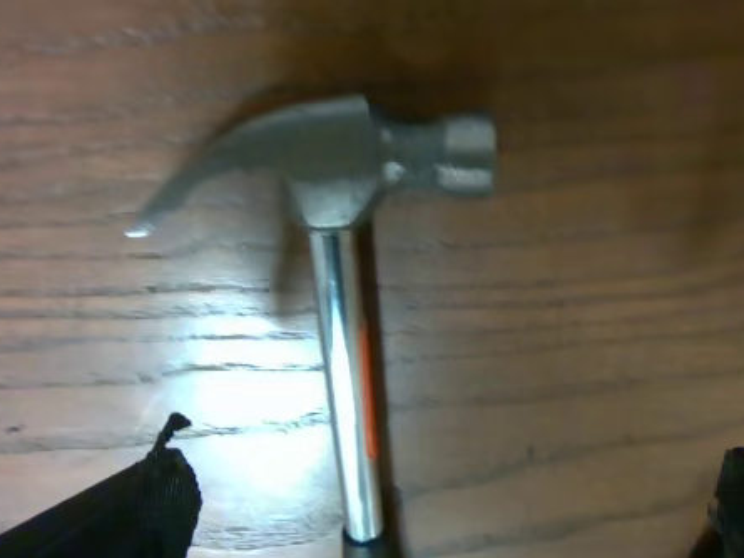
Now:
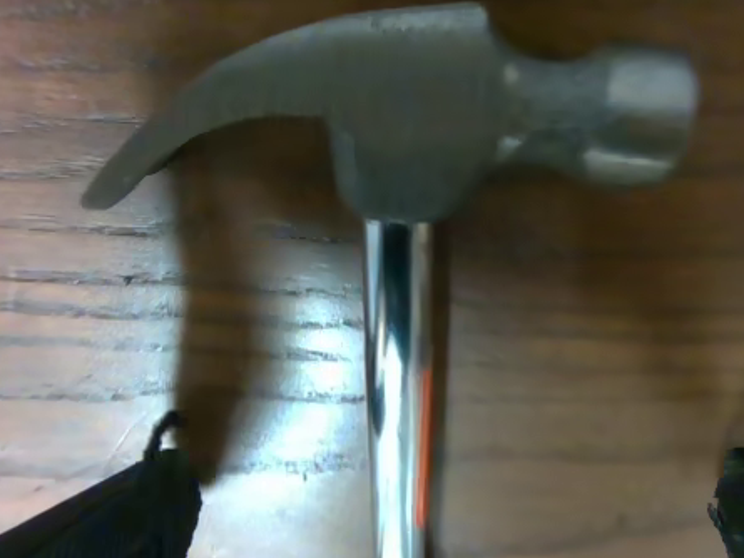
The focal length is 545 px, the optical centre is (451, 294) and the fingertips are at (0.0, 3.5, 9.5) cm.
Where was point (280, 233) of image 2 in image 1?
[257, 247]
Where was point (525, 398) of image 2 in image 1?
[441, 357]
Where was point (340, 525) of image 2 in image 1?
[316, 471]
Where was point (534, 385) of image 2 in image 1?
[445, 346]
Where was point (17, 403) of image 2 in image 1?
[72, 389]
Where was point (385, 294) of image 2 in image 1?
[328, 283]
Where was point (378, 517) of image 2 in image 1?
[343, 468]
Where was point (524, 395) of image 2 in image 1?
[439, 354]
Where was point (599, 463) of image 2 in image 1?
[505, 406]
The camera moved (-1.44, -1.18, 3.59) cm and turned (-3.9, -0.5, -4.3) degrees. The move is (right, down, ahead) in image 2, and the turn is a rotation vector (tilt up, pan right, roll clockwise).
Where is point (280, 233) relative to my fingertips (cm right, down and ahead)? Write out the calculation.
Match in image 1: (257, 247)
Lens distortion: small
With the camera's turn undone = (257, 247) rotated by (3.9, 0.5, 4.3) degrees = (266, 195)
Disparity in y = 195 − 233 = -38 px
Pixels from centre = 195 − 294 = -99 px
Depth = (focal length × move down − pixels from centre × move ahead) ÷ disparity = (545 × (-1.18) − (-99) × 3.59) ÷ (-38) = (-643.1 − (-355.41)) ÷ (-38) = -287.69 ÷ (-38) = 7.6 cm
Right of the camera = (x − centre x) × depth ÷ focal length = (280 − 451) × 7.6 ÷ 545 = -2.4 cm
Down from the camera = (y − centre y) × depth ÷ focal length = (233 − 294) × 7.6 ÷ 545 = -0.9 cm
Offset = (right, down, depth) − fingertips = (-2.4, -0.9, 7.6) − (0.0, 3.5, 9.5) = (-2.4, -4.4, -1.9) cm
Would closing now pinch that exact spot? no
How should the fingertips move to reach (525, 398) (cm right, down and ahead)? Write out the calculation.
Match in image 1: (441, 357)
Lens distortion: small
With the camera's turn undone = (441, 357) rotated by (3.9, 0.5, 4.3) degrees = (443, 319)
Disparity in x = 443 − 525 = -82 px
Pixels from centre = 443 − 451 = -8 px
Depth = (focal length × move right − pixels from centre × move ahead) ÷ disparity = (545 × (-1.44) − (-8) × 3.59) ÷ (-82) = (-784.8 − (-28.72)) ÷ (-82) = -756.08 ÷ (-82) = 9.2 cm
Right of the camera = (x − centre x) × depth ÷ focal length = (525 − 451) × 9.2 ÷ 545 = 1.2 cm
Down from the camera = (y − centre y) × depth ÷ focal length = (398 − 294) × 9.2 ÷ 545 = 1.8 cm
Offset = (right, down, depth) − fingertips = (1.2, 1.8, 9.2) − (0.0, 3.5, 9.5) = (1.2, -1.7, -0.3) cm
Would closing now pinch that exact spot? maybe
